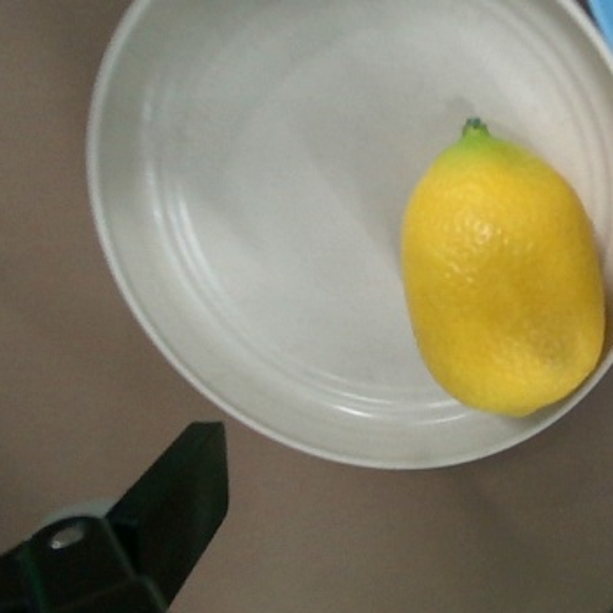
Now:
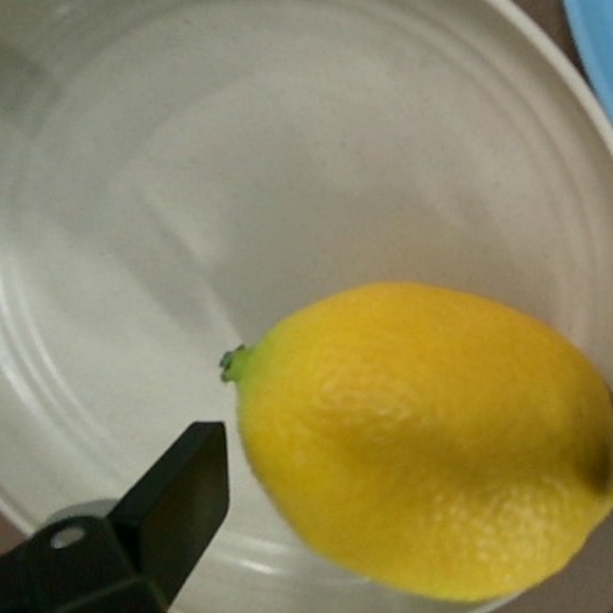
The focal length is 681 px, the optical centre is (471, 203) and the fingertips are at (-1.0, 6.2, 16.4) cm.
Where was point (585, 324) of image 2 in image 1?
[602, 217]
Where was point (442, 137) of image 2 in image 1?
[494, 76]
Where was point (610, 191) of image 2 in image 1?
out of view
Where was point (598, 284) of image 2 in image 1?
[610, 184]
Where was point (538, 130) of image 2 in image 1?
[564, 68]
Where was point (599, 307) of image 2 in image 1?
[612, 202]
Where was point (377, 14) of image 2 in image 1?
out of view
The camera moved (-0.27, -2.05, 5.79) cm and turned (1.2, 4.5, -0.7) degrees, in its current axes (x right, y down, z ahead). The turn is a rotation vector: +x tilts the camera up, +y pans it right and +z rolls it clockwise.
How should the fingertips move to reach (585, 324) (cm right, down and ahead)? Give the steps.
In image 1: (602, 217)
Lens distortion: small
With the camera's turn undone = (602, 217) rotated by (-1.2, -4.5, 0.7) degrees = (547, 232)
Disparity in y = 232 − 324 = -92 px
Pixels from centre = 232 − 203 = 29 px
Depth = (focal length × move down − pixels from centre × move ahead) / disparity = (681 × (-2.05) − 29 × 5.79) / (-92) = (-1396.05 − 167.91) / (-92) = -1563.96 / (-92) = 17.0 cm
Right of the camera = (x − centre x) × depth / focal length = (585 − 471) × 17.0 / 681 = 2.8 cm
Down from the camera = (y − centre y) × depth / focal length = (324 − 203) × 17.0 / 681 = 3.0 cm
Offset = (right, down, depth) − fingertips = (2.8, 3.0, 17.0) − (-1.0, 6.2, 16.4) = (3.8, -3.2, 0.6) cm
Is that point where the fingertips would close? no
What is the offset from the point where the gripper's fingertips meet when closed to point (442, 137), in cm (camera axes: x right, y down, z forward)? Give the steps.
In image 1: (494, 76)
Lens distortion: small
With the camera's turn undone = (494, 76) rotated by (-1.2, -4.5, 0.7) degrees = (442, 91)
Disparity in y = 91 − 137 = -46 px
Pixels from centre = 91 − 203 = -112 px
Depth = (focal length × move down − pixels from centre × move ahead) / disparity = (681 × (-2.05) − (-112) × 5.79) / (-46) = (-1396.05 − (-648.48)) / (-46) = -747.57 / (-46) = 16.3 cm
Right of the camera = (x − centre x) × depth / focal length = (442 − 471) × 16.3 / 681 = -0.7 cm
Down from the camera = (y − centre y) × depth / focal length = (137 − 203) × 16.3 / 681 = -1.6 cm
Offset = (right, down, depth) − fingertips = (-0.7, -1.6, 16.3) − (-1.0, 6.2, 16.4) = (0.3, -7.8, -0.1) cm
Is that point where the fingertips would close? no
